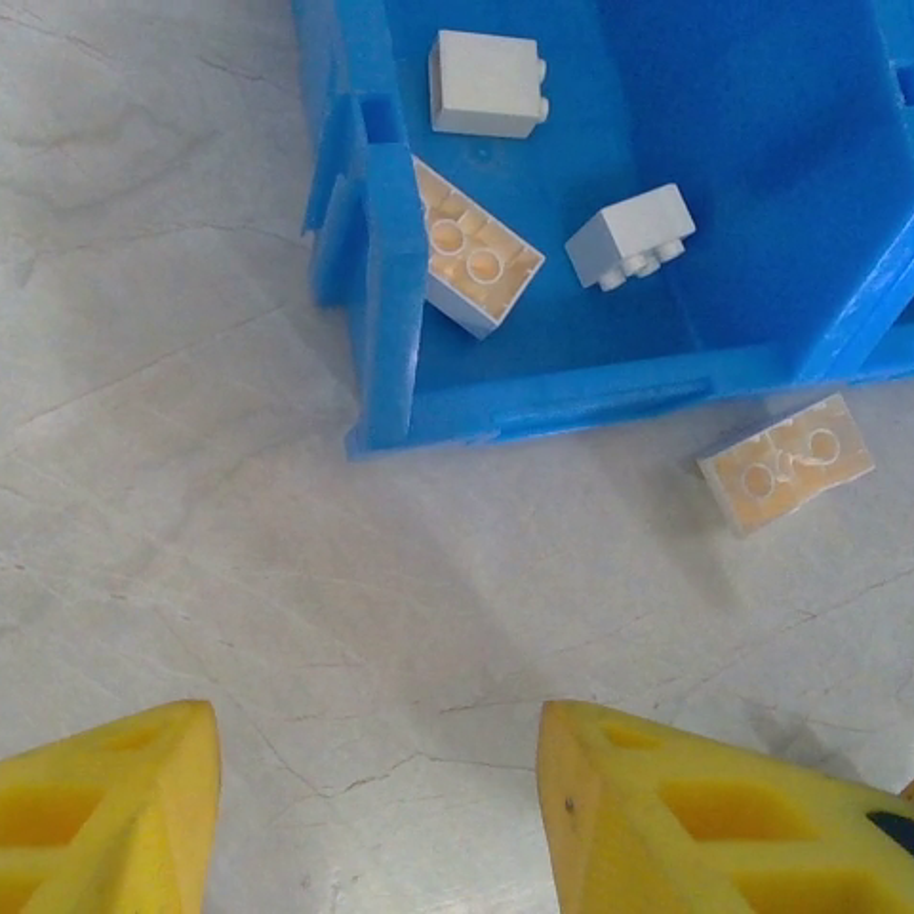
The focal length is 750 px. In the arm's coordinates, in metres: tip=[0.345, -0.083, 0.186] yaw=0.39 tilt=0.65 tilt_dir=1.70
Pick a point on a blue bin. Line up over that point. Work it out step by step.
Blue bin: at (808, 122)
Going straight down, the gripper lands at: (278, 646)
Gap right in the image ≈ 0.144 m
Gap up in the image ≈ 0.152 m
Image right, in the arm's axes = (cos(yaw), sin(yaw)) = (cos(0.39), sin(0.39)) = (0.925, 0.380)
Image up, in the arm's axes = (-sin(yaw), cos(yaw)) = (-0.380, 0.925)
Move = gap right × image right + gap up × image up = 0.144 × (0.925, 0.380) + 0.152 × (-0.380, 0.925) = (0.075, 0.195) m
New position = tip + move = (0.345, -0.083) + (0.075, 0.195) = (0.420, 0.112) m
Length of the move = √(0.075² + 0.195²) = 0.209 m
Lined up before the move (within 0.02 m)? 0.209 ≥ 0.02, so no
